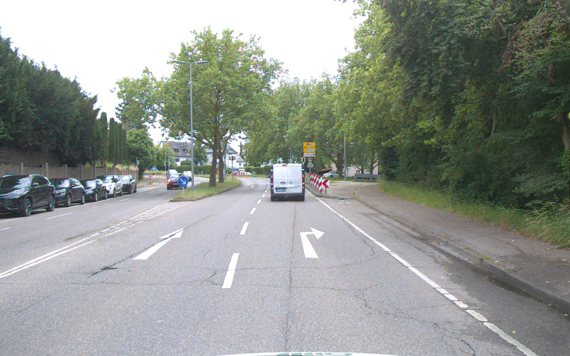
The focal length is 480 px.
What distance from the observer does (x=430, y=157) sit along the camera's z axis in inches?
1245

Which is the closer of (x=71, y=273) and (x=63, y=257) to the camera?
(x=71, y=273)

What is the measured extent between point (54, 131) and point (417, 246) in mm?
27860

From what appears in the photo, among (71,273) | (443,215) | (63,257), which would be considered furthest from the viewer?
(443,215)

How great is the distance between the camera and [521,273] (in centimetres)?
731

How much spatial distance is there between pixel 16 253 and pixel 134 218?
294 inches

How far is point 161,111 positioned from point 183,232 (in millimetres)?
27849

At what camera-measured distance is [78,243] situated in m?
11.0

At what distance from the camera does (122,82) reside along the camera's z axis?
38.3 m

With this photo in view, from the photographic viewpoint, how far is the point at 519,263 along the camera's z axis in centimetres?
797

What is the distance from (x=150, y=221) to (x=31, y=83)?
59.3ft

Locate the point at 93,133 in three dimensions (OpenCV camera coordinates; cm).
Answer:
(-1637, -334, 4008)

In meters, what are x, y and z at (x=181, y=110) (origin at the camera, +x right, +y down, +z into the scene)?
(-8.93, -5.09, 39.45)

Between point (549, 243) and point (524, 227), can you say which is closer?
point (549, 243)

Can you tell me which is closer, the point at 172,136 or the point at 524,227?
the point at 524,227

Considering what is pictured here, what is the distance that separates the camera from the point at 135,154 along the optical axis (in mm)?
71466

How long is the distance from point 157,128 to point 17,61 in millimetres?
12011

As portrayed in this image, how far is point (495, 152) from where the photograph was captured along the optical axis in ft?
66.3

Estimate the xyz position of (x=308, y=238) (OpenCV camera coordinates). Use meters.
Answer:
(0.45, 1.43, 11.36)

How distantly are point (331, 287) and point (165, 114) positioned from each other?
108 ft

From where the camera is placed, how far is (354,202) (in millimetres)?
24689

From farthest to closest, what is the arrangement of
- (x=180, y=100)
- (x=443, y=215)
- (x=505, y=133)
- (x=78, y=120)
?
(x=180, y=100), (x=78, y=120), (x=443, y=215), (x=505, y=133)

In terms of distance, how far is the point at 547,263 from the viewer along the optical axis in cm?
786
